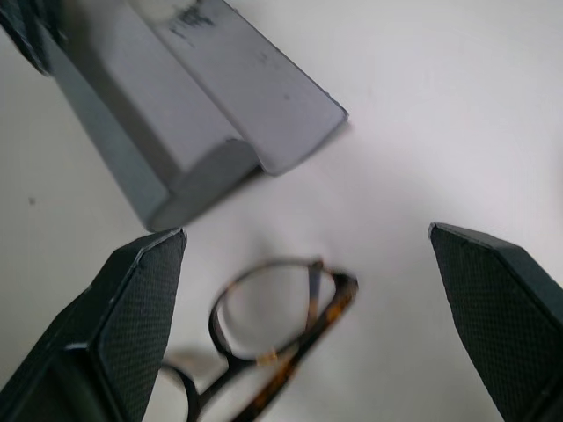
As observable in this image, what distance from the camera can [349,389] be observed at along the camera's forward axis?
0.125m

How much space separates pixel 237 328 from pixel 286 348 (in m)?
0.022

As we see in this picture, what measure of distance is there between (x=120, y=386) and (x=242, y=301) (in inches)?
3.50

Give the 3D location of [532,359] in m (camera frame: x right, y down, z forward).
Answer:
(0.044, 0.026, 0.060)

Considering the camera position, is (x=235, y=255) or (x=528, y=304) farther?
(x=235, y=255)

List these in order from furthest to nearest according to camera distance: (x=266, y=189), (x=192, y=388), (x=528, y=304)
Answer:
(x=266, y=189)
(x=192, y=388)
(x=528, y=304)

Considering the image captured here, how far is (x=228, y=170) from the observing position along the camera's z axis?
0.547 feet

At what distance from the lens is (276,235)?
163 mm

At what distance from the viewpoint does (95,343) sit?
5.5 centimetres

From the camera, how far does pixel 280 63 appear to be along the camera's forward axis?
219 millimetres

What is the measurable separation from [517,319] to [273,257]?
10.5 cm

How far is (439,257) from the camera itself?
0.324 feet

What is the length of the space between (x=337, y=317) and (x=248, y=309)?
37 mm

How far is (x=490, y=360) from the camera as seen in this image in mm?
72

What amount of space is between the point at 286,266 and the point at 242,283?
0.068 feet

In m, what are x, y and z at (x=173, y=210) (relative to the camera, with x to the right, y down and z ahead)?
(-0.046, 0.000, 0.153)

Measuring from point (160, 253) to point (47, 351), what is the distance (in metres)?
0.032

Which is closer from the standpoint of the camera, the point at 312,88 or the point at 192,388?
the point at 192,388

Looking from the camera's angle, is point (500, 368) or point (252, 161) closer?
point (500, 368)

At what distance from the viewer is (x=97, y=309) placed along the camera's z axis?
0.059m

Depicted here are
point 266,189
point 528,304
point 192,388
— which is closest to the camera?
point 528,304

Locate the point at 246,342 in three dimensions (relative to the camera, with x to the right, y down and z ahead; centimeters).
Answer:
(-1.3, 5.3, 14.0)

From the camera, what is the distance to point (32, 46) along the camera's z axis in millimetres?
166
